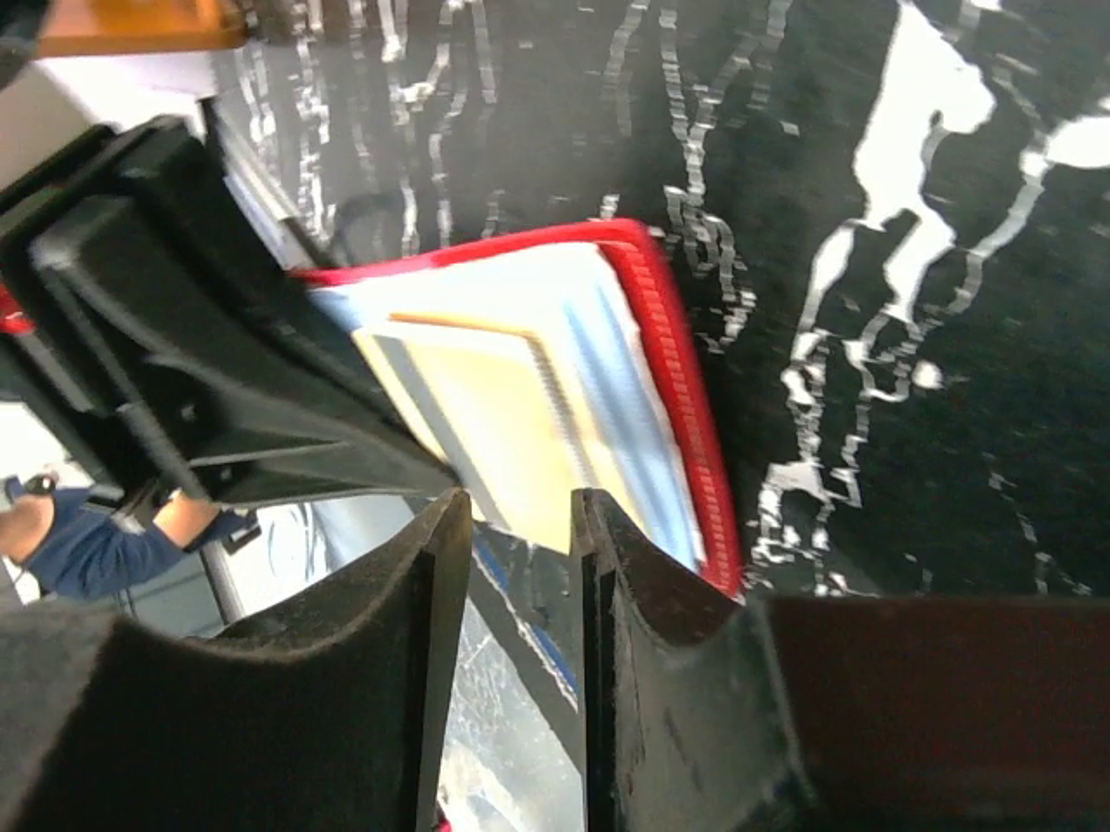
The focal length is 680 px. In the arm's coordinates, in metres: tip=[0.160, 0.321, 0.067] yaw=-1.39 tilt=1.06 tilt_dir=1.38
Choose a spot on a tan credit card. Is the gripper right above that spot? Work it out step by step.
Tan credit card: pixel (488, 425)
Spot straight below the gripper: (620, 461)
Gap right in the image ≈ -0.036 m
Gap up in the image ≈ -0.005 m (measured parallel to the ground, though from here the point appears above the landing spot)
Image right, in the arm's axes = (cos(yaw), sin(yaw)) = (cos(-1.39), sin(-1.39)) = (0.180, -0.984)
Image up, in the arm's axes = (-sin(yaw), cos(yaw)) = (0.984, 0.180)
Move = gap right * image right + gap up * image up = -0.036 * (0.180, -0.984) + (-0.005) * (0.984, 0.180) = (-0.011, 0.035) m
Target = tip + move = (0.160, 0.321) + (-0.011, 0.035) = (0.149, 0.356) m
Length of the move = sqrt((-0.011)^2 + 0.035^2) = 0.037 m
Lined up (within 0.02 m)? 0.037 >= 0.02, so no
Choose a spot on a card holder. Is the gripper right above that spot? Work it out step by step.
Card holder: pixel (611, 356)
Spot straight below the gripper: (620, 461)
Gap right in the image ≈ -0.001 m
Gap up in the image ≈ 0.029 m
Image right, in the arm's axes = (cos(yaw), sin(yaw)) = (cos(-1.39), sin(-1.39)) = (0.180, -0.984)
Image up, in the arm's axes = (-sin(yaw), cos(yaw)) = (0.984, 0.180)
Move = gap right * image right + gap up * image up = -0.001 * (0.180, -0.984) + 0.029 * (0.984, 0.180) = (0.028, 0.006) m
Target = tip + move = (0.160, 0.321) + (0.028, 0.006) = (0.188, 0.327) m
Length of the move = sqrt(0.028^2 + 0.006^2) = 0.029 m
Lined up (within 0.02 m)? 0.029 >= 0.02, so no
